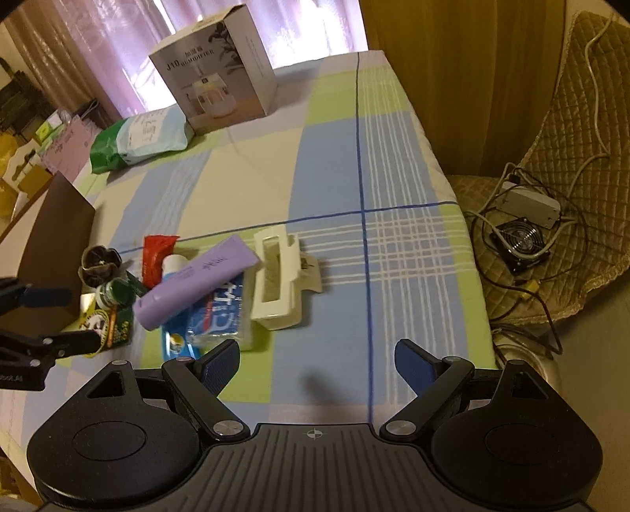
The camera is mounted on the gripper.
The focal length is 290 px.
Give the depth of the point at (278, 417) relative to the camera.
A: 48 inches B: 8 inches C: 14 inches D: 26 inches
B: 8 inches
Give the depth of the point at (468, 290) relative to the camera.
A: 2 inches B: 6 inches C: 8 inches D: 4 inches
C: 8 inches
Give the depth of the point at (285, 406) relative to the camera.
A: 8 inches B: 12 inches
A: 8 inches
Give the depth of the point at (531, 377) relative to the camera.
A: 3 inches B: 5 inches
A: 3 inches
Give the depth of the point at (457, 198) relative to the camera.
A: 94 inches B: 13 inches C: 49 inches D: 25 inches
D: 25 inches
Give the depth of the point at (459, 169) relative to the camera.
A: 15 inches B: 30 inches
B: 30 inches
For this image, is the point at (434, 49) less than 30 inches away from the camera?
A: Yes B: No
A: Yes
